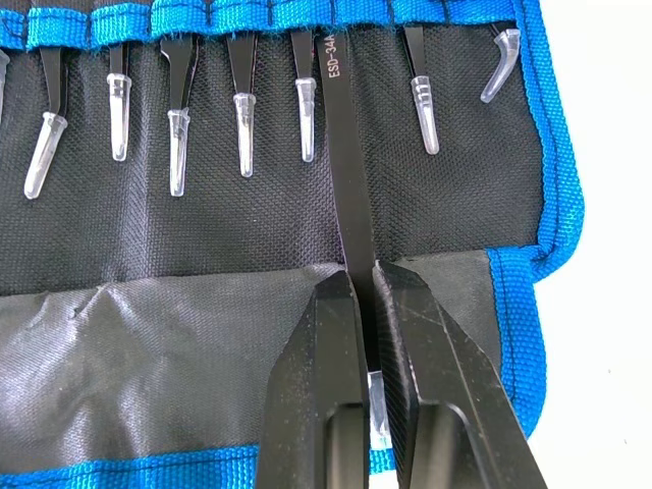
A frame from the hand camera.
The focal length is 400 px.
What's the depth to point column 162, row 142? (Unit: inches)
4.6 inches
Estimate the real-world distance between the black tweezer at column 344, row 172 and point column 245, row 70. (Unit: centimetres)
4.4 centimetres
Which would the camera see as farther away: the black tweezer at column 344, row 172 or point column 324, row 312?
The black tweezer at column 344, row 172
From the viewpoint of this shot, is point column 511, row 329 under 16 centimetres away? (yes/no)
Yes
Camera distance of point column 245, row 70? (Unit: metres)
0.119 metres
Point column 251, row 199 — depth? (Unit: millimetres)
115 millimetres
